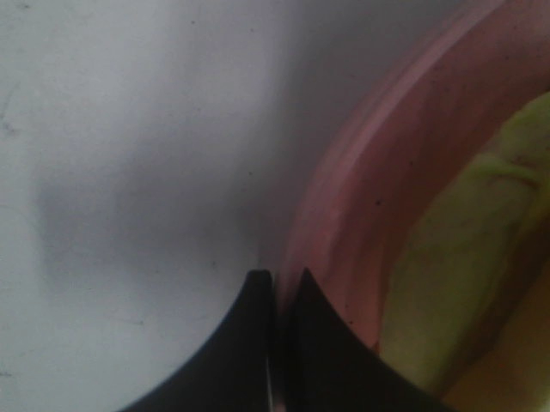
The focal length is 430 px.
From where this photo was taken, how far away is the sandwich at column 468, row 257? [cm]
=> 13.1 cm
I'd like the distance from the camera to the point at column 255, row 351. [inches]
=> 3.0 in
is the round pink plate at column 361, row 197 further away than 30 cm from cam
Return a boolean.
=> false
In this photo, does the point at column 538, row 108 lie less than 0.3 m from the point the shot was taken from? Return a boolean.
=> true
